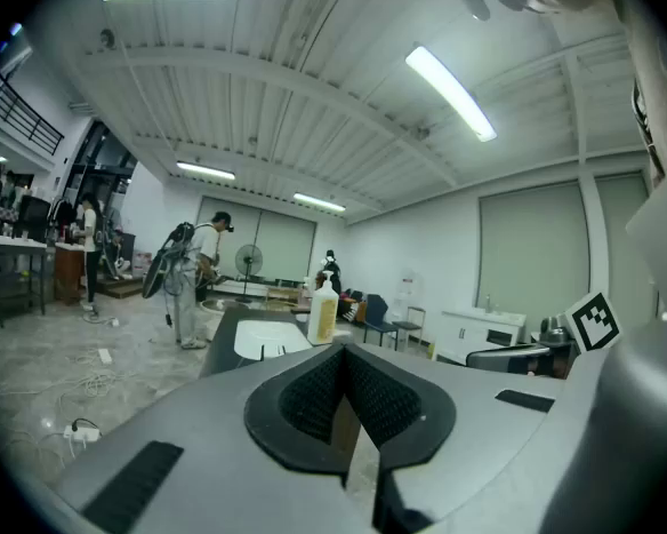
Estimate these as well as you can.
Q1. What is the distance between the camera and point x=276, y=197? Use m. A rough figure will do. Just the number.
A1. 4.78

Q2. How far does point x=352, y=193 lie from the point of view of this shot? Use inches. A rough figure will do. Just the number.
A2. 151

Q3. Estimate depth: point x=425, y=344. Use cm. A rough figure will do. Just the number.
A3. 277

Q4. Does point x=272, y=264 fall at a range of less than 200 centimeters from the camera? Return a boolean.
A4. false

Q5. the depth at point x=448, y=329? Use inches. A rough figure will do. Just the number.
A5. 81

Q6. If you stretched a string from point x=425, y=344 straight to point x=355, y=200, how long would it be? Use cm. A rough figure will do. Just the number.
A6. 340

